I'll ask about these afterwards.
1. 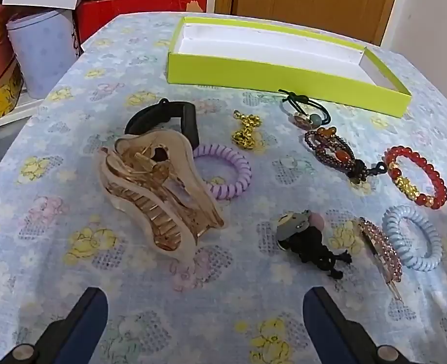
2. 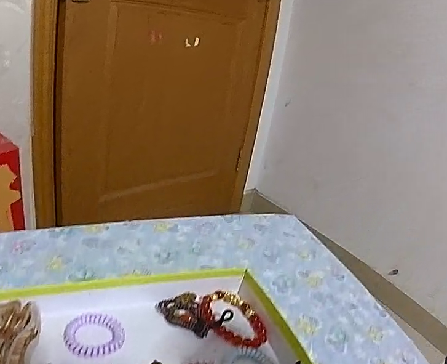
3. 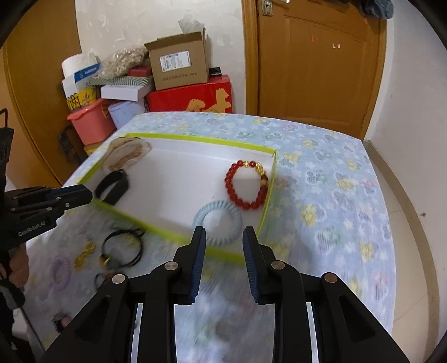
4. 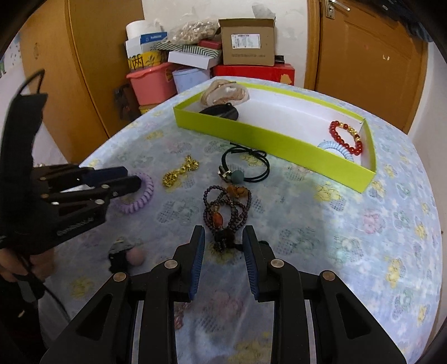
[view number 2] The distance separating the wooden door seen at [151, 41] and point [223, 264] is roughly 819 mm.
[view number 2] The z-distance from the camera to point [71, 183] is 1044 mm.
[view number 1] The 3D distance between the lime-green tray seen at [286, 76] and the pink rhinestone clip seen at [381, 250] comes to 191 mm.
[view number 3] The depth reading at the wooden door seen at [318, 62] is 679 mm.
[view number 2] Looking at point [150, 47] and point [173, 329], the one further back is point [150, 47].
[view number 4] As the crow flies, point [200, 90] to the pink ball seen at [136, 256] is 384 mm.
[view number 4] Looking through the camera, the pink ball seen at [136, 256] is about 119 mm away.
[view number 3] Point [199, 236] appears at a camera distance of 104 mm.
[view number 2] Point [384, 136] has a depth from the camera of 1295 mm.
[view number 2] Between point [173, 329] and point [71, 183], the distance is 819 mm.
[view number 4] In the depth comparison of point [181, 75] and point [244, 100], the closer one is point [244, 100].
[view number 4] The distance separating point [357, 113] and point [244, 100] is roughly 266 mm.
